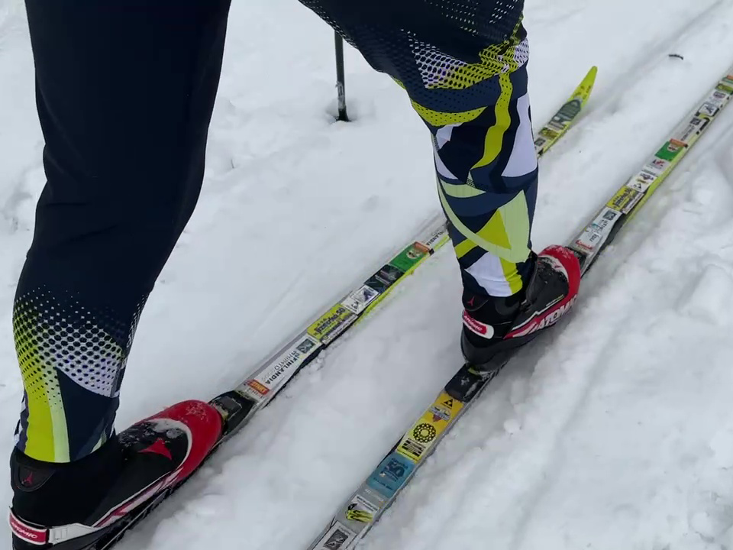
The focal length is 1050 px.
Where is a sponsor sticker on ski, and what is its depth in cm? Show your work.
Pixel: (282, 367)
Edges: (250, 395), (315, 339)
Apparent size = sqrt((315 - 250)^2 + (395 - 339)^2) = 86 px
Actual size ≈ 14.8 cm
Depth = focal length * actual size / apparent size = 1050 * 14.8 / 86 = 180.7 cm
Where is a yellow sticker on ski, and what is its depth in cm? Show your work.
Pixel: (429, 427)
Edges: (404, 456), (453, 399)
Apparent size = sqrt((453 - 404)^2 + (456 - 399)^2) = 75 px
Actual size ≈ 12.2 cm
Depth = focal length * actual size / apparent size = 1050 * 12.2 / 75 = 170.8 cm
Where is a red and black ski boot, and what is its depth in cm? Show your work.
Pixel: (520, 308)
Edges: (463, 354), (578, 263)
Apparent size = sqrt((578 - 463)^2 + (354 - 263)^2) = 147 px
Actual size ≈ 24.1 cm
Depth = focal length * actual size / apparent size = 1050 * 24.1 / 147 = 172.1 cm
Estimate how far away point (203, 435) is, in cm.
163.6
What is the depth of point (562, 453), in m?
1.60
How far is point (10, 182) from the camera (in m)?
2.21
